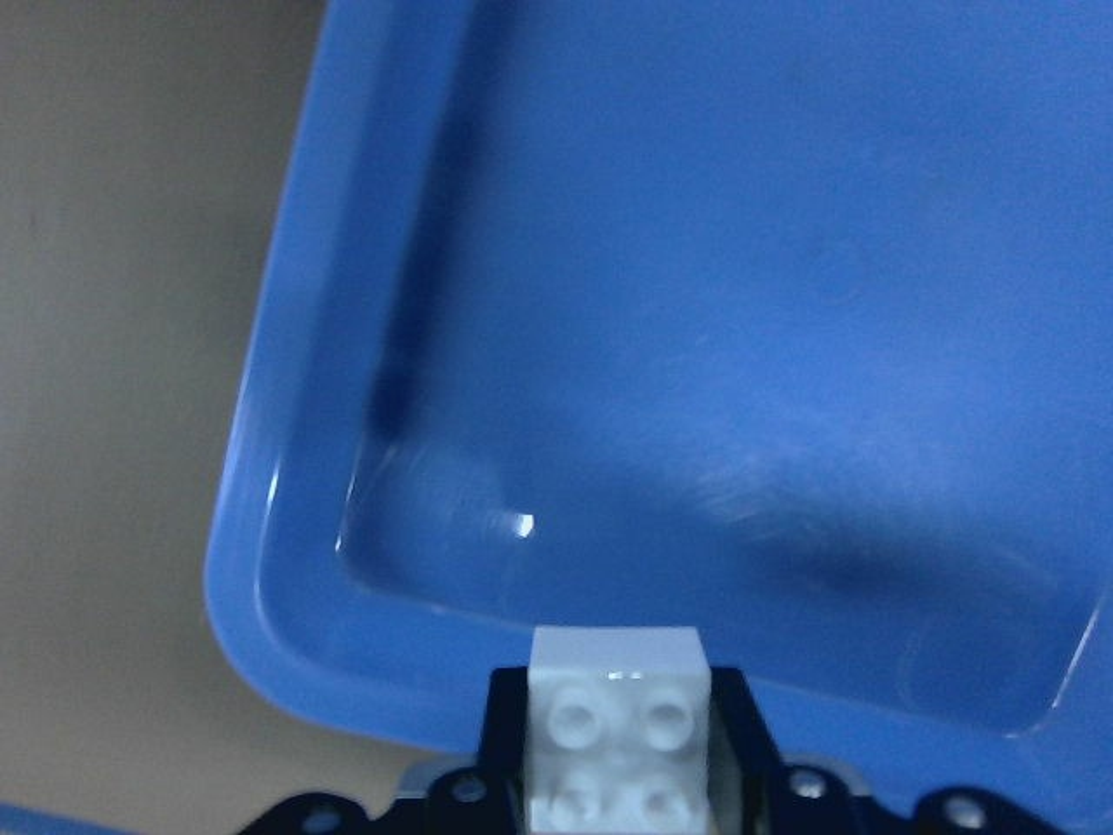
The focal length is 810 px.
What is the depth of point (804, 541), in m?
0.234
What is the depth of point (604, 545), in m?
0.232
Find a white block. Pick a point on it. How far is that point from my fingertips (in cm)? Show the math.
Where the fingertips would meet: pixel (623, 710), depth ≈ 16.0 cm
White block: pixel (616, 740), depth ≈ 13.0 cm
Ahead = object depth − fingertip depth = 13.0 − 16.0 = -3.0 cm
Right of the fingertips ≈ -0.3 cm
Down from the fingertips ≈ -0.6 cm
Total distance = √(ahead² + right² + down²) = √((-3.0)² + (-0.3)² + (-0.6)²) = 3.1 cm
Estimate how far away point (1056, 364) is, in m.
0.225
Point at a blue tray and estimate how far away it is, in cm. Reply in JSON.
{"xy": [698, 313], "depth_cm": 21.9}
